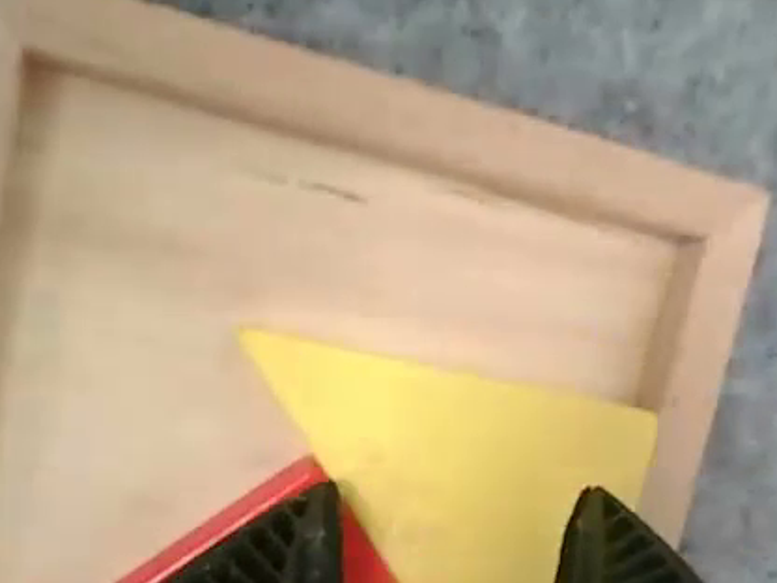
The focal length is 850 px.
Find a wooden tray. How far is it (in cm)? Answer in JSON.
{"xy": [141, 180], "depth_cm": 12.8}
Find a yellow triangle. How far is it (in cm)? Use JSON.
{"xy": [460, 471], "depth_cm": 14.3}
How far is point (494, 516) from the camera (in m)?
0.145
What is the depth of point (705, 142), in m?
0.150
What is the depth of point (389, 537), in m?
0.141
